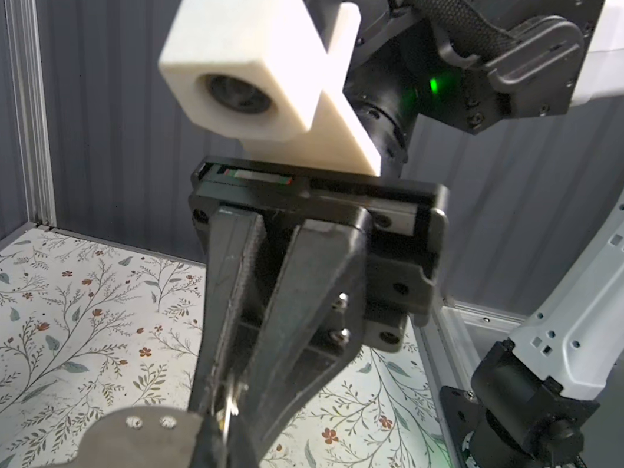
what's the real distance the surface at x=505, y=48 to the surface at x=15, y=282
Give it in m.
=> 0.666
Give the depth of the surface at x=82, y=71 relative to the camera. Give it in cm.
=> 61.5
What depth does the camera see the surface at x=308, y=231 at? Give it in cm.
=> 13.8
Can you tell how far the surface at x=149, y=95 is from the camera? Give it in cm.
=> 63.3
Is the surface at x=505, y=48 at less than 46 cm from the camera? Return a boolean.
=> true
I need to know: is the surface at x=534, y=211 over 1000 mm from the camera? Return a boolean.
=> false
